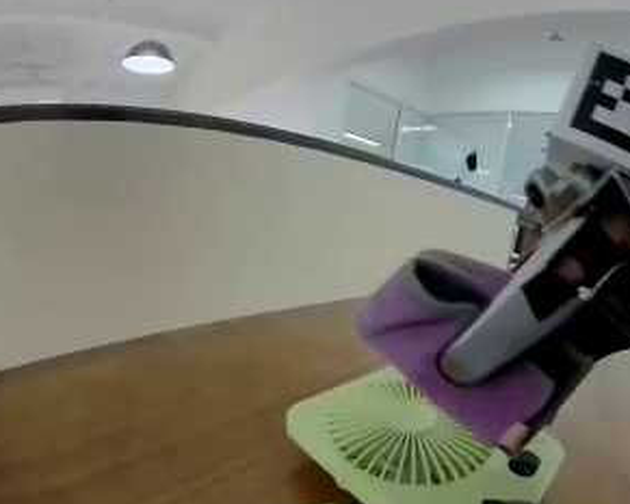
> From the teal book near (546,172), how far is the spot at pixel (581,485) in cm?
I can't tell, because I don't see any teal book.
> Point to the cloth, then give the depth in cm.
(418,308), 14.5 cm
